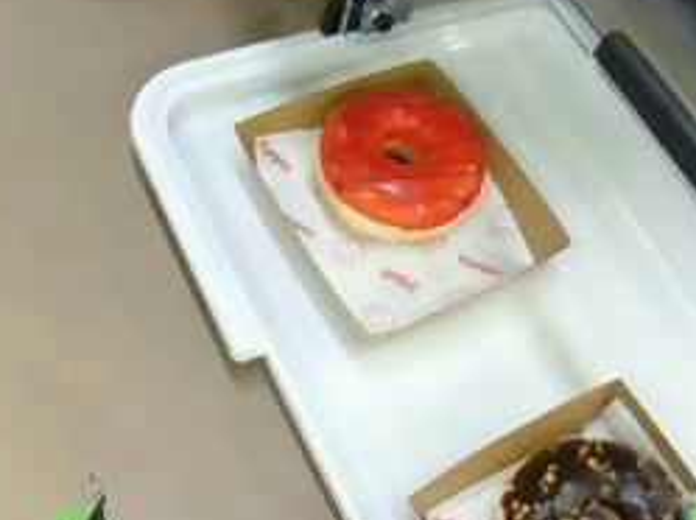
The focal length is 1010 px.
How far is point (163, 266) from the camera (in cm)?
51.3
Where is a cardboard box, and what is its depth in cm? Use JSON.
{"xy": [566, 420], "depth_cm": 46.7}
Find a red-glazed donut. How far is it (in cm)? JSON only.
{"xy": [403, 157], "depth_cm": 53.1}
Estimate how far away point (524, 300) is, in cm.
53.2
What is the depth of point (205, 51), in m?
0.596
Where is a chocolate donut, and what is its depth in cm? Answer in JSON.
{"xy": [588, 504], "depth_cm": 44.2}
